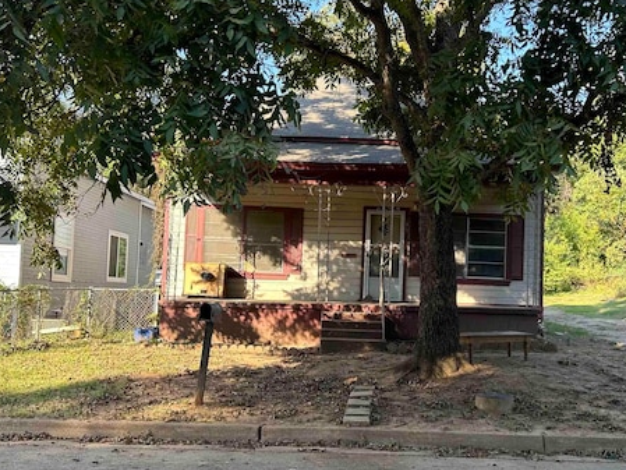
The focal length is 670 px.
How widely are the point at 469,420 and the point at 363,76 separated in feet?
19.2

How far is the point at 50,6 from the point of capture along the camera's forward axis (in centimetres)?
470

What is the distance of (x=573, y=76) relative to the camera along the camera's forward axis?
632 centimetres

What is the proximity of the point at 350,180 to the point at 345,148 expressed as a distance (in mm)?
1448

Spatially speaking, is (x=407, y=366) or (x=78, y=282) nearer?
(x=407, y=366)

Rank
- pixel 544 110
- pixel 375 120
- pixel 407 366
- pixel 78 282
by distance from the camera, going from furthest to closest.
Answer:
pixel 78 282
pixel 375 120
pixel 407 366
pixel 544 110

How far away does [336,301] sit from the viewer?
1337 centimetres

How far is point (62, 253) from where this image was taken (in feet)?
58.7

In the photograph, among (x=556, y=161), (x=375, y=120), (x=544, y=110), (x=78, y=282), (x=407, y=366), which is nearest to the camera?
(x=556, y=161)

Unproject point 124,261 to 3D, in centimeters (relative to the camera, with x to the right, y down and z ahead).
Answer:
(-621, 90, 2246)

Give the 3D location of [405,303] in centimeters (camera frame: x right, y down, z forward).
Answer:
(182, 135, 1302)

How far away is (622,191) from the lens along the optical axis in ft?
106

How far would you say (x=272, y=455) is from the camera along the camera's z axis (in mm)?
6205

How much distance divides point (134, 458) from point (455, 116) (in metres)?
4.38

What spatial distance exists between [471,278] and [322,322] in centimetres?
341

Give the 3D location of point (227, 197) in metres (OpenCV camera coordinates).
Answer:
(-0.65, -0.29, 5.21)

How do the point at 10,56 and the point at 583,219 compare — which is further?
the point at 583,219

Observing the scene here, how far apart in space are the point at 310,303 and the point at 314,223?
1731 mm

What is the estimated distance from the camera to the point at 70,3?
499 cm

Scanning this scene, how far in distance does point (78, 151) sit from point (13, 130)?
0.52m

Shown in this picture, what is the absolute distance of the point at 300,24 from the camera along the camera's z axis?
9.75 m

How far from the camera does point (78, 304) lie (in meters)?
14.3

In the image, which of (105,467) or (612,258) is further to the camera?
(612,258)
